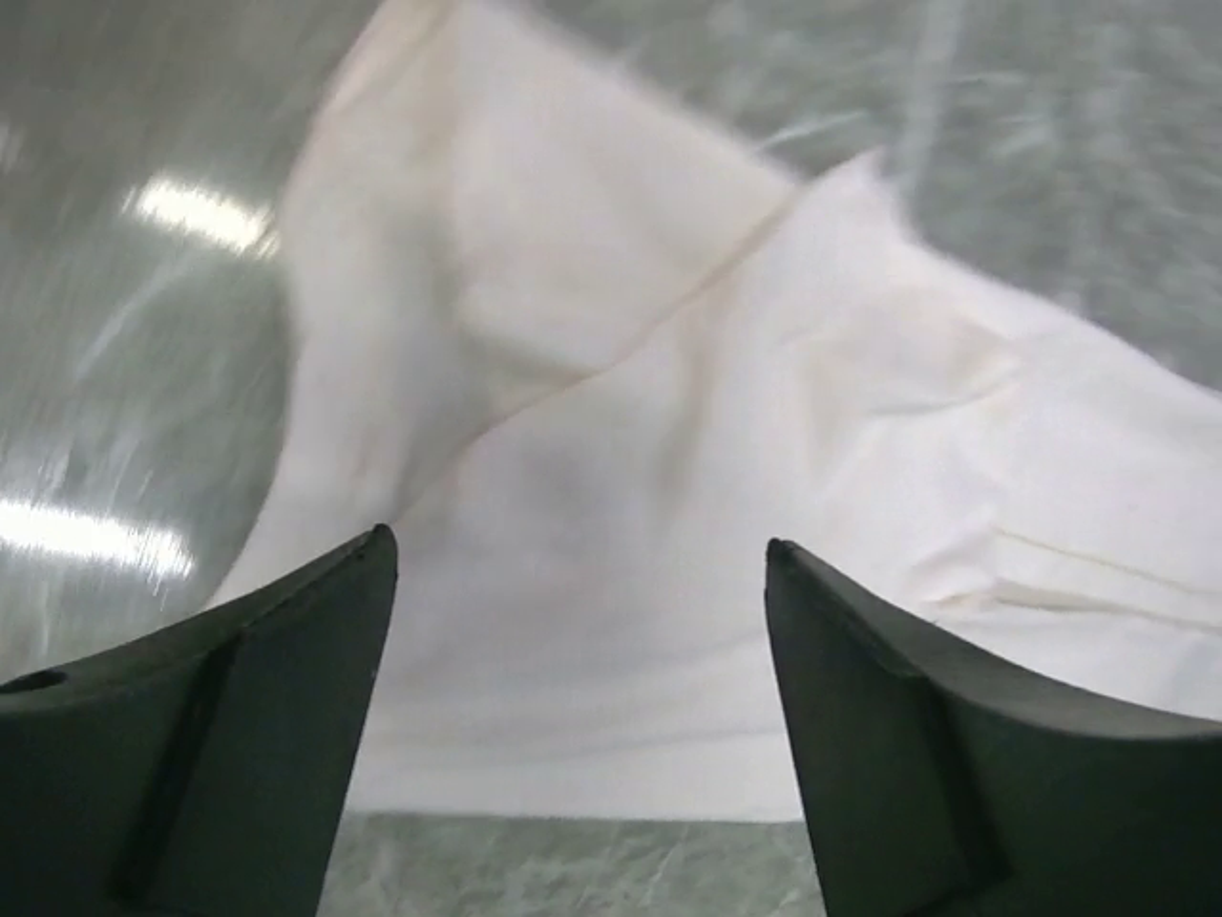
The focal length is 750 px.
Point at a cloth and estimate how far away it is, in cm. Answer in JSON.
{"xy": [608, 354], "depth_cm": 25.0}
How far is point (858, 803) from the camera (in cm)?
9.4
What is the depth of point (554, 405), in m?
0.249
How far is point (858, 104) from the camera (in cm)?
27.5
